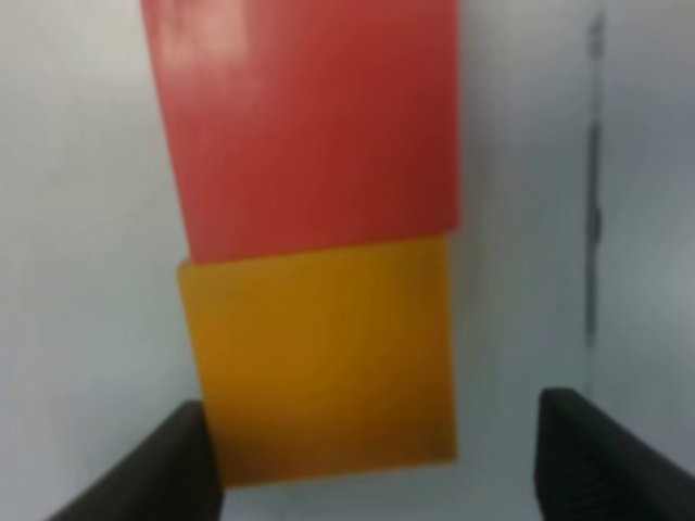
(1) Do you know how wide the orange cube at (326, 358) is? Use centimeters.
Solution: 4 centimeters
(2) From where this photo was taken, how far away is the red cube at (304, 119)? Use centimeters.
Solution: 9 centimeters
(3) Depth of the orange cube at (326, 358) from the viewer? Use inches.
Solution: 4 inches
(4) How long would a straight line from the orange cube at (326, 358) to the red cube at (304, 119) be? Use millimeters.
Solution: 35 millimeters
